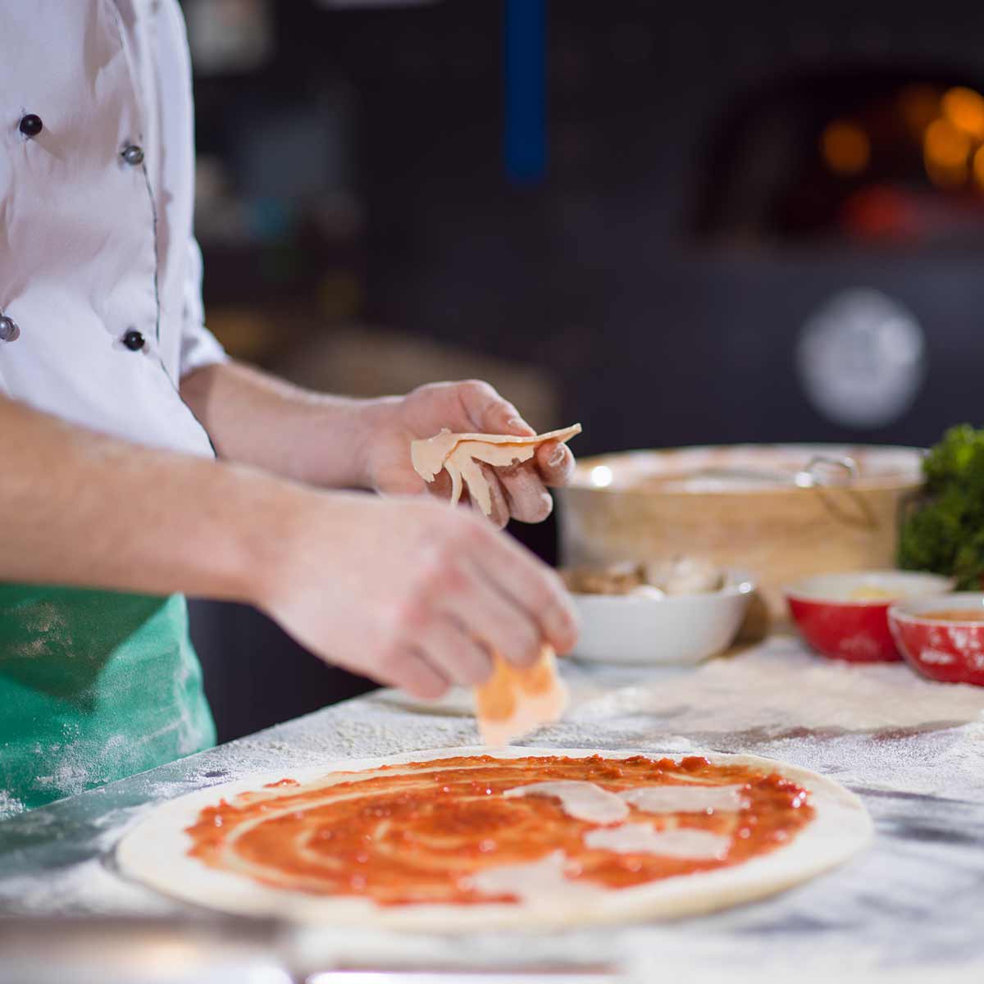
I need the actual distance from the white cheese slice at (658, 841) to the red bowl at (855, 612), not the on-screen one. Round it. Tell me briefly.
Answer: roughly 14 in
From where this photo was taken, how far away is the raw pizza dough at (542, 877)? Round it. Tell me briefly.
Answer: Around 37 in.
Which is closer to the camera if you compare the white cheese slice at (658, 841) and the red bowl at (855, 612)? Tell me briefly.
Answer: The white cheese slice is closer.
